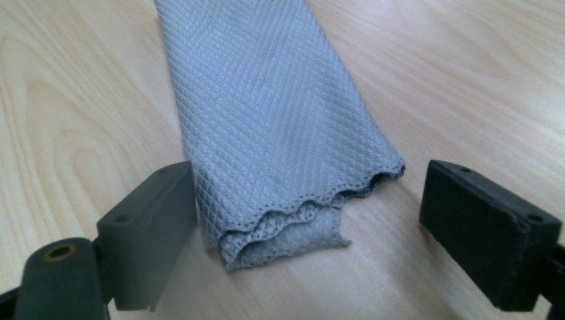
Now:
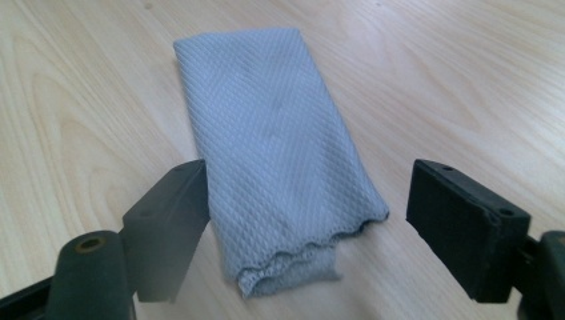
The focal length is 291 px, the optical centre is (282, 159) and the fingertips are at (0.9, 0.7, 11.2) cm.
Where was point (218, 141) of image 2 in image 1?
[200, 91]
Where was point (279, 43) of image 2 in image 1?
out of view
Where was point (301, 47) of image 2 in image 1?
out of view
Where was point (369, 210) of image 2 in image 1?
[381, 161]
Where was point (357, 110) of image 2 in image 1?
[362, 60]
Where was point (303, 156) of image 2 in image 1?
[299, 106]
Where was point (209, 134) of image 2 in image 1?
[190, 84]
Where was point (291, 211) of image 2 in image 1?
[285, 165]
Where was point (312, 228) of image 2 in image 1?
[311, 185]
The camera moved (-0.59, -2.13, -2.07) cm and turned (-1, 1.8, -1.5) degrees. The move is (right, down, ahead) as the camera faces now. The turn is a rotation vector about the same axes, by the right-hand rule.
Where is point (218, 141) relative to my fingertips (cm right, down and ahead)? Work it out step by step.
Match in image 1: (200, 91)
Lens distortion: small
Corrected for the turn = (200, 91) rotated by (1, -1.8, 1.5) degrees = (192, 83)
Disparity in y = 83 − 141 = -58 px
Pixels from centre = 83 − 159 = -76 px
Depth = (focal length × move down − pixels from centre × move ahead) ÷ disparity = (291 × (-2.13) − (-76) × (-2.07)) ÷ (-58) = (-619.83 − 157.32) ÷ (-58) = -777.15 ÷ (-58) = 13.4 cm
Right of the camera = (x − centre x) × depth ÷ focal length = (218 − 282) × 13.4 ÷ 291 = -2.9 cm
Down from the camera = (y − centre y) × depth ÷ focal length = (141 − 159) × 13.4 ÷ 291 = -0.8 cm
Offset = (right, down, depth) − fingertips = (-2.9, -0.8, 13.4) − (0.9, 0.7, 11.2) = (-3.8, -1.5, 2.2) cm
If I closed now, would that point be between the fingertips? no
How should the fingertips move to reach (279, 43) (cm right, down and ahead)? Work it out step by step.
Match in image 1: out of view, so can't triangulate
Depth ≈ 16.4 cm
Right of the camera = (x − centre x) × depth ÷ focal length = (279 − 282) × 16.4 ÷ 291 = -0.2 cm
Down from the camera = (y − centre y) × depth ÷ focal length = (43 − 159) × 16.4 ÷ 291 = -6.5 cm
Offset = (right, down, depth) − fingertips = (-0.2, -6.5, 16.4) − (0.9, 0.7, 11.2) = (-1.1, -7.2, 5.2) cm
If I closed now, would that point be between the fingertips? no
